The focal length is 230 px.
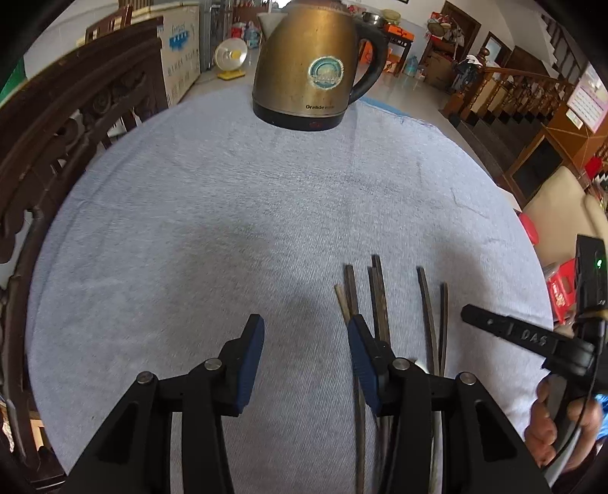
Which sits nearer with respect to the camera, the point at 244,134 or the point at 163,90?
the point at 244,134

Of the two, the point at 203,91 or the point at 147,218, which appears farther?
the point at 203,91

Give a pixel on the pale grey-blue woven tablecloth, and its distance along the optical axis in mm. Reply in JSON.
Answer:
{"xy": [228, 228], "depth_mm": 213}

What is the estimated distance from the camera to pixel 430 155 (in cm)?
34.9

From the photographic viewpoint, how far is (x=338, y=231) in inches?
9.11

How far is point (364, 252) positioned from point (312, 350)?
107mm

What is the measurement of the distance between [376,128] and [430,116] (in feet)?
7.94

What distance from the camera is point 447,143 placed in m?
0.40

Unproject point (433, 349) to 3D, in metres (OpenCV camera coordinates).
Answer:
(0.126, 0.086, 0.189)

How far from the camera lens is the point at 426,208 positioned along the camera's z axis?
275 millimetres

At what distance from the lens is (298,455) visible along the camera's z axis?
0.442 ft

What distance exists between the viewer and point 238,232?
0.697 ft

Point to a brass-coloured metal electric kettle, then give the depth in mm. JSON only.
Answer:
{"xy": [310, 68], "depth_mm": 236}

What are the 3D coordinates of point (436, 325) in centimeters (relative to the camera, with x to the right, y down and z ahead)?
(13.5, 6.5, 20.3)

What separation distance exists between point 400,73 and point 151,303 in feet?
14.60

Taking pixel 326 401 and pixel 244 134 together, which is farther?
pixel 244 134

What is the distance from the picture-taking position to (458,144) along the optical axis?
1.74 metres

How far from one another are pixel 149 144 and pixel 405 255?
1.218ft

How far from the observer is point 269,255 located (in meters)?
0.21
